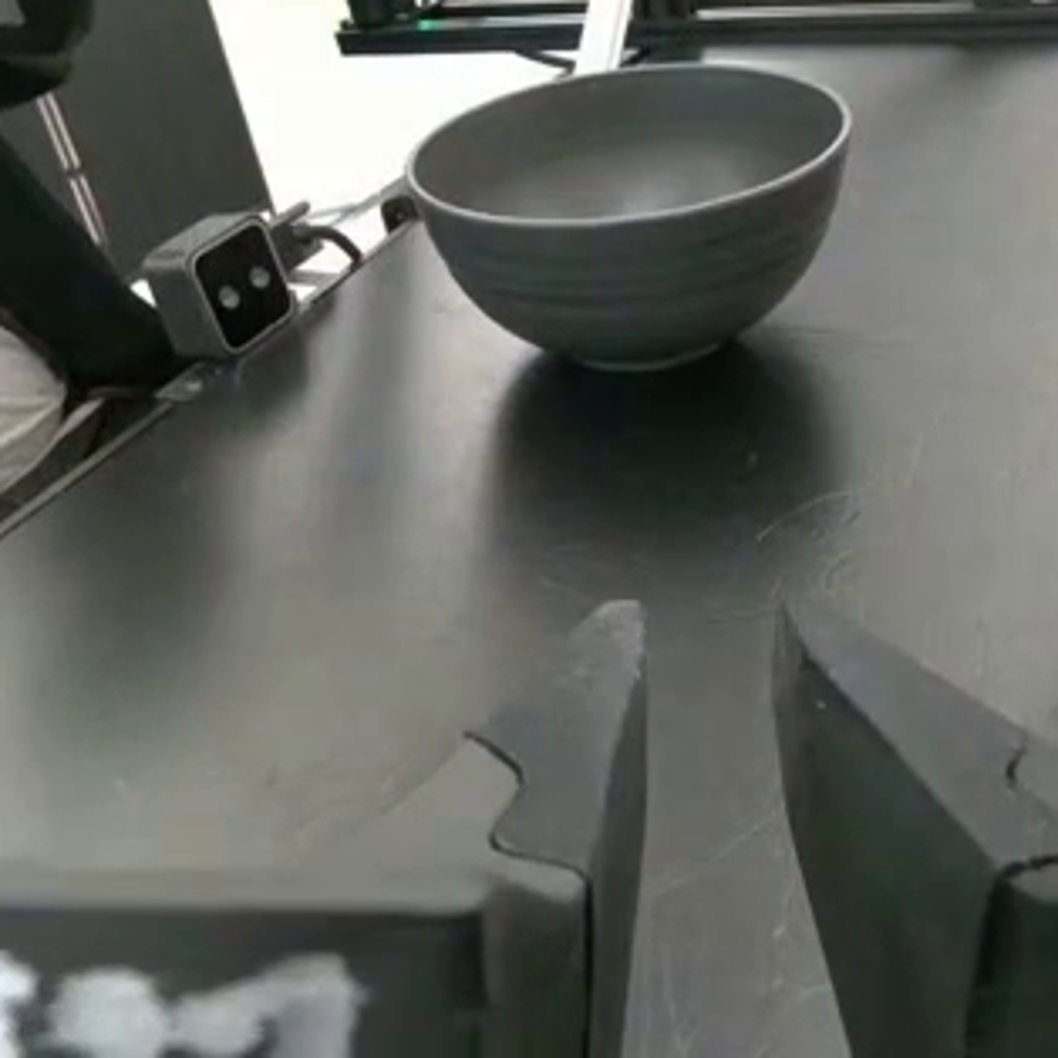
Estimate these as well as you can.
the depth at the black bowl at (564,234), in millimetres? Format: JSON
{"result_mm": 311}
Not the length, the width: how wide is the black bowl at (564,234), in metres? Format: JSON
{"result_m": 0.123}
